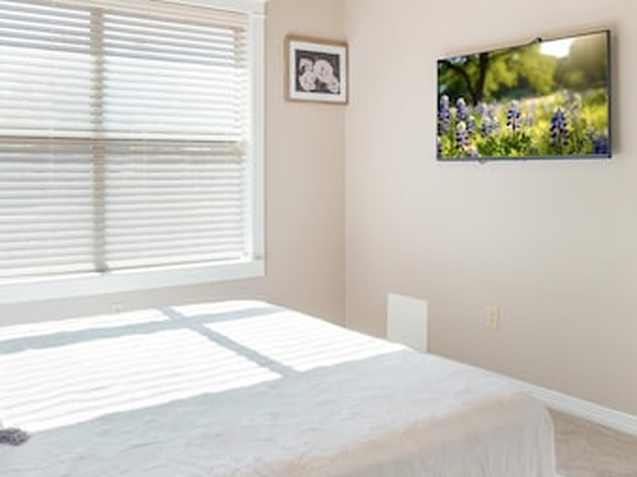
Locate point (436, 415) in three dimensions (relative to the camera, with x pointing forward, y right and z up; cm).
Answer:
(169, 29, -44)

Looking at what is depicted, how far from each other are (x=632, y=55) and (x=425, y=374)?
1.92 metres

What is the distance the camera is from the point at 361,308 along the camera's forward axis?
175 inches

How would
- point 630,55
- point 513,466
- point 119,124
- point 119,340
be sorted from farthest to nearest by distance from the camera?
1. point 119,124
2. point 630,55
3. point 119,340
4. point 513,466

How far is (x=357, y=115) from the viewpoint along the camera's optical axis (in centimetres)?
437

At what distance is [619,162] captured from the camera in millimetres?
3072

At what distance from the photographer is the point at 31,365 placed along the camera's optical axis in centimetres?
201

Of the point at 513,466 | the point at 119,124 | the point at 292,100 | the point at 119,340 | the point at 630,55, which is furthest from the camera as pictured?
the point at 292,100

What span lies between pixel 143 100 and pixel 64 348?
71.9 inches

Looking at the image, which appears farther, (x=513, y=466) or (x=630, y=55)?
(x=630, y=55)

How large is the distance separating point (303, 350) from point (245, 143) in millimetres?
2095

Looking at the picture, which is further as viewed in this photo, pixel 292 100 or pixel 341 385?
pixel 292 100

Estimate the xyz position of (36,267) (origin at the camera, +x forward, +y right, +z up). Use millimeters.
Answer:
(3326, -1477, -150)

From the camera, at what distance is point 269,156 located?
4113 mm

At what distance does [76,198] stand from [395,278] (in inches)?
79.1

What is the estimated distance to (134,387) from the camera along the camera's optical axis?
183 cm

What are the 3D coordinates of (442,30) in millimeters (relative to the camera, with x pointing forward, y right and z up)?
(3750, 716, 1212)

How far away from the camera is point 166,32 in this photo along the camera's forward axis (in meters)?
3.66

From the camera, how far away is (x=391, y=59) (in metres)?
4.08

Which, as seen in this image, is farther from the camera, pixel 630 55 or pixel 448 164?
pixel 448 164

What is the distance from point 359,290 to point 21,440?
3133 millimetres

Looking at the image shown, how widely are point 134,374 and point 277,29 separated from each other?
277 cm

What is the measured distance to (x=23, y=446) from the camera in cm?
144
